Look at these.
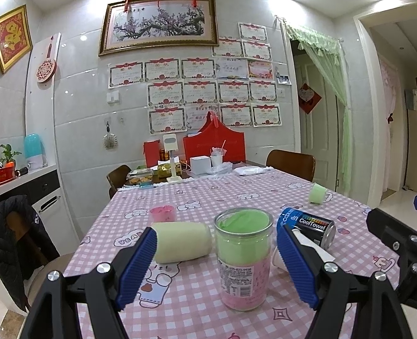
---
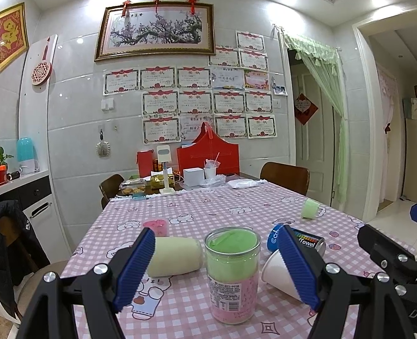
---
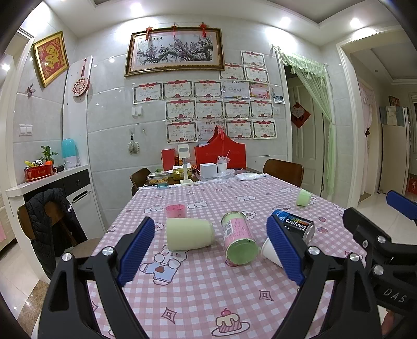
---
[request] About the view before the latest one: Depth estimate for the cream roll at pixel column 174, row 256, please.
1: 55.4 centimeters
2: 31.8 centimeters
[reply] 2
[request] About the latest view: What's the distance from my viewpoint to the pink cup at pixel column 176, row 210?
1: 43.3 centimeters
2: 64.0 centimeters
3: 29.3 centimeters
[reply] 1
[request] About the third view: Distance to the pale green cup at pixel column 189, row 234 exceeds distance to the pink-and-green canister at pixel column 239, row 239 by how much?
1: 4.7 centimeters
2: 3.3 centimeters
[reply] 1
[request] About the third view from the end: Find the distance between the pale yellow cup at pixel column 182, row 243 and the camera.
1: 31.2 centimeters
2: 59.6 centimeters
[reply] 1
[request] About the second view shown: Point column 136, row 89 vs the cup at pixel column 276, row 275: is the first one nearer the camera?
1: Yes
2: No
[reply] 2
